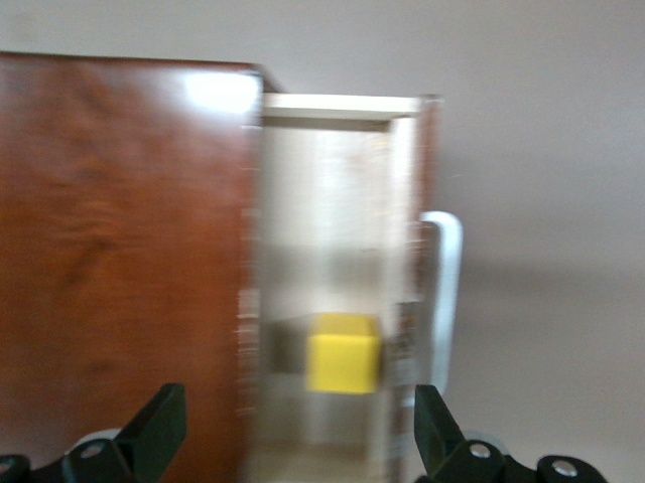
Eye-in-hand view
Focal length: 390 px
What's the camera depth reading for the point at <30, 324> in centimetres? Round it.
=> 28
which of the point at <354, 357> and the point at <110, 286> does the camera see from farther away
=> point at <354, 357>
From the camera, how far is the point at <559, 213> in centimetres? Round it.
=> 44
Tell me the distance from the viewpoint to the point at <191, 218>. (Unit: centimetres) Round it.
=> 25
